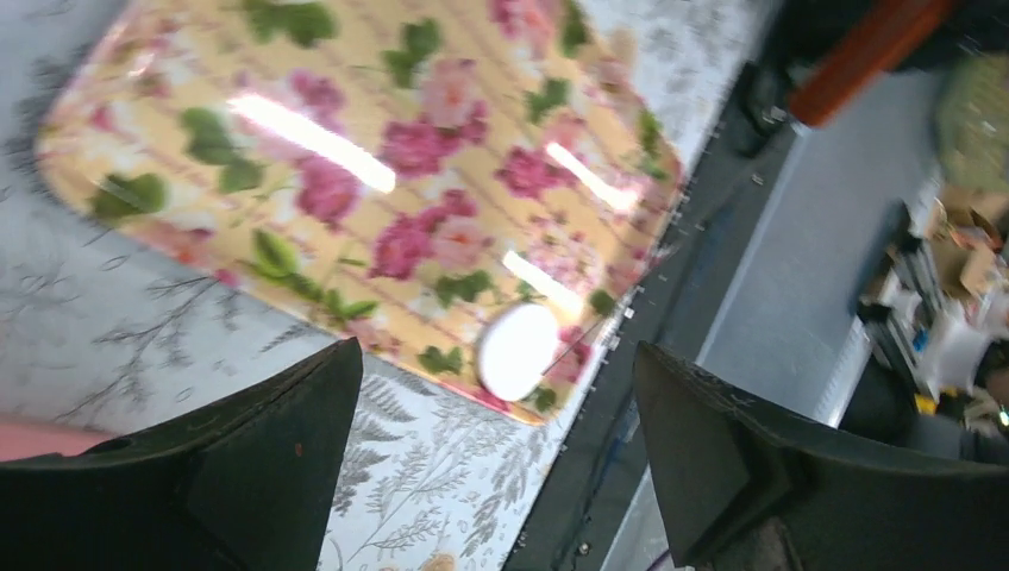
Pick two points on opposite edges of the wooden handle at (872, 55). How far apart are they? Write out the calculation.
Actual size ~ 1.5 cm
Edges: (850, 31), (886, 69)
Size in the image = sqrt((886 - 850)**2 + (69 - 31)**2) = 52 px
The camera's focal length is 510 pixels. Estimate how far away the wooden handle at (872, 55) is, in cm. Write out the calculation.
Depth = focal length * actual size / size in the image = 510 * 1.5 / 52 = 14.7 cm
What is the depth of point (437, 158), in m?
0.259
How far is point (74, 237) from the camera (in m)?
0.186
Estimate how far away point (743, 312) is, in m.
0.494
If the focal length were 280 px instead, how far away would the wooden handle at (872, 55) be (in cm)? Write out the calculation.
Depth = focal length * actual size / size in the image = 280 * 1.5 / 52 = 8.1 cm
